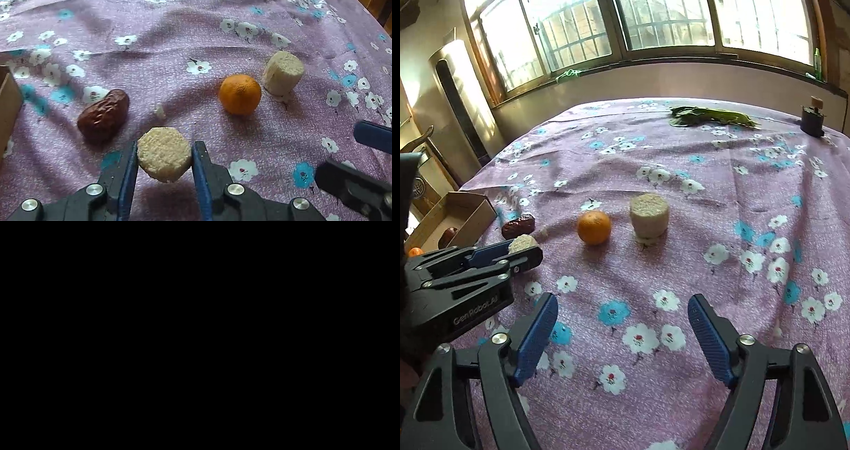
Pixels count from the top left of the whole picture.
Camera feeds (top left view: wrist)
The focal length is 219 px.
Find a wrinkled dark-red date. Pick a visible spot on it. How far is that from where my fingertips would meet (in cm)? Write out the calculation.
Where the fingertips would meet: pixel (165, 147), depth ~ 13.1 cm
Wrinkled dark-red date: pixel (104, 115), depth ~ 14.5 cm
Ahead = object depth - fingertip depth = 14.5 - 13.1 = 1.4 cm
Right of the fingertips ~ -4.2 cm
Down from the fingertips ~ -1.7 cm
Straight-line distance = sqrt(ahead**2 + right**2 + down**2) = sqrt(1.4**2 + (-4.2)**2 + (-1.7)**2) = 4.7 cm
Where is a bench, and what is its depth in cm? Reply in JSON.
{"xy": [129, 20], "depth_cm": 24.8}
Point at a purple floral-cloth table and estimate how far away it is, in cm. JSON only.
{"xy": [165, 20], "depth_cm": 24.1}
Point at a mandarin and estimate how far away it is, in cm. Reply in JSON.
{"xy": [240, 94], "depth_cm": 15.7}
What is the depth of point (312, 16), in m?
0.295
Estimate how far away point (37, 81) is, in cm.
19.0
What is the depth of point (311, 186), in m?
0.131
